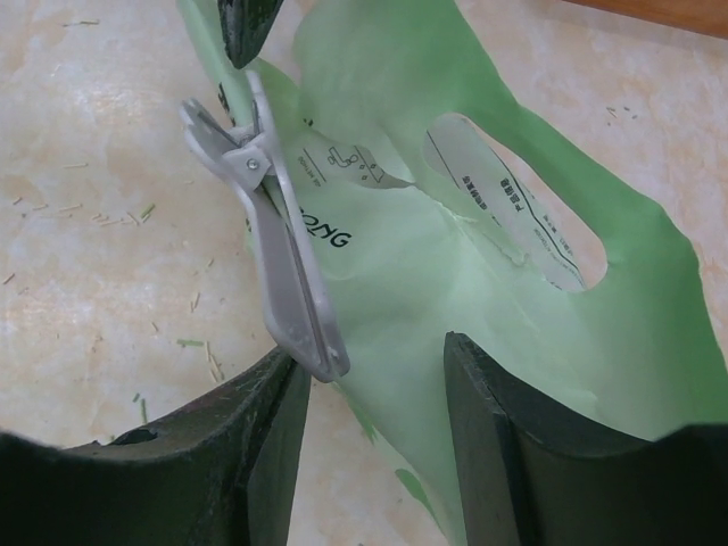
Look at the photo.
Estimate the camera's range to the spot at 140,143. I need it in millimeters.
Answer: ~302 mm
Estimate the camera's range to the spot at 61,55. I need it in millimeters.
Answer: ~297 mm
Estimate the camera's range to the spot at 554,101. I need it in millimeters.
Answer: ~390 mm
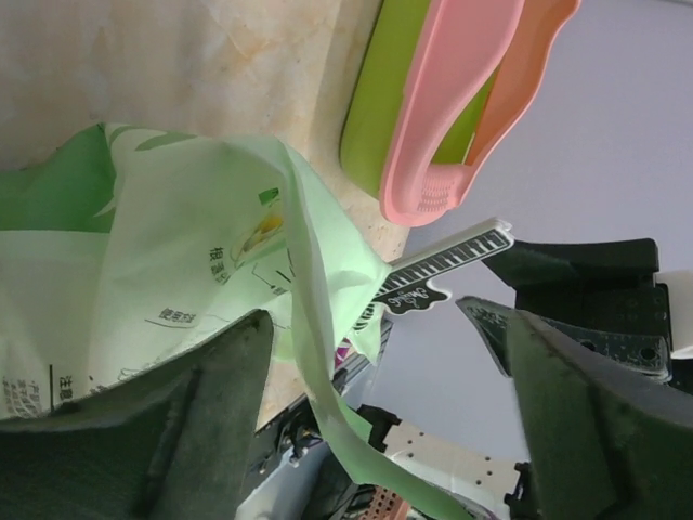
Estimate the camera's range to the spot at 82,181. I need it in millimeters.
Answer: ~197 mm
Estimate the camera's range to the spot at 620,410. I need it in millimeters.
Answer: ~70 mm
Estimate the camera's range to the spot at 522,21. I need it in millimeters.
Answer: ~604 mm
